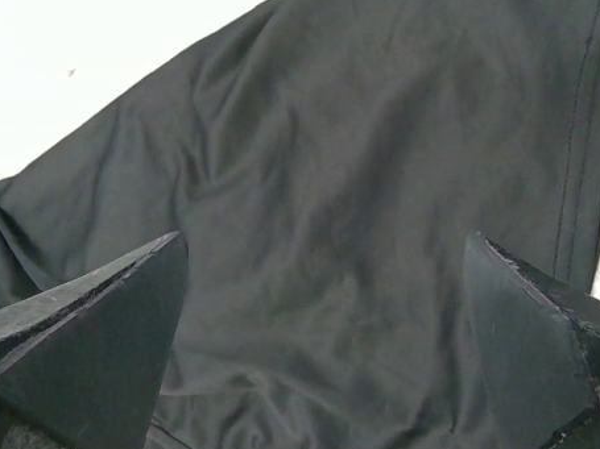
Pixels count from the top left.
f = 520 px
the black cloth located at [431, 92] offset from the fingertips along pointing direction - 13.7 cm
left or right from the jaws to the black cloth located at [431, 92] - right
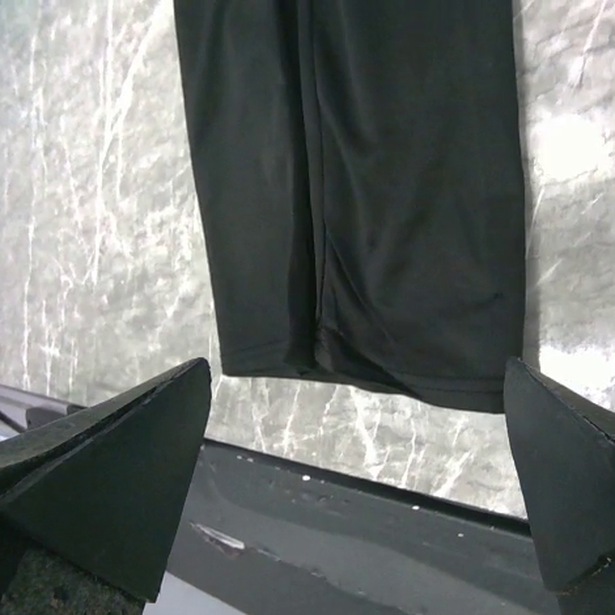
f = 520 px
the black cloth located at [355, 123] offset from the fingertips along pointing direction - 15.7 cm
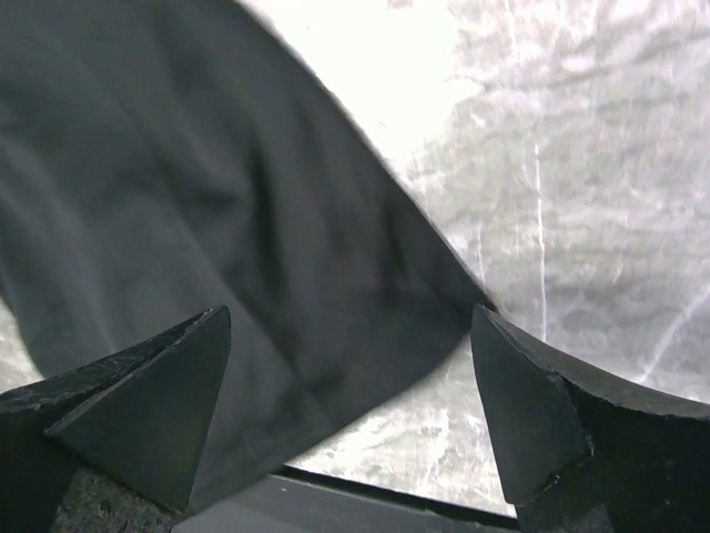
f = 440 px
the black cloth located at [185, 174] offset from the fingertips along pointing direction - 8.9 cm
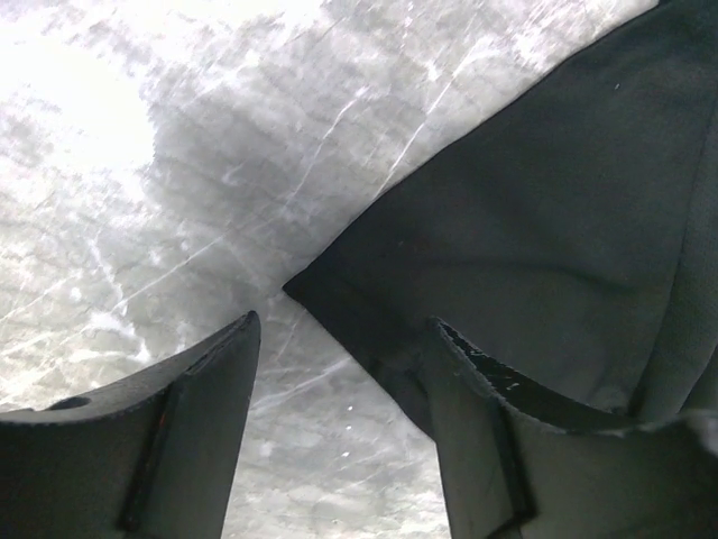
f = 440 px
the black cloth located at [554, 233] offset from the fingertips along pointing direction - 3.3 cm
